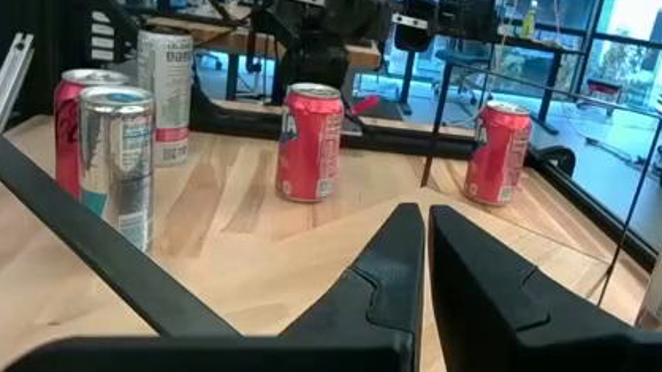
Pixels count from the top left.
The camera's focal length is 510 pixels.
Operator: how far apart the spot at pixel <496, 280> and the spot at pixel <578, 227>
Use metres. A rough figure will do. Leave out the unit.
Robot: 0.6
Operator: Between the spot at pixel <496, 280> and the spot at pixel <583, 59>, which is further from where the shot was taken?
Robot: spot at pixel <583, 59>
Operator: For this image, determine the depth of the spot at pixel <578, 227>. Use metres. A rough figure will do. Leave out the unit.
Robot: 0.6
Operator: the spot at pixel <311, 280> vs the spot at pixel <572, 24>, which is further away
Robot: spot at pixel <572, 24>
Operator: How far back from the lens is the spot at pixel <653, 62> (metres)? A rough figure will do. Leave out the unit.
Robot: 3.8
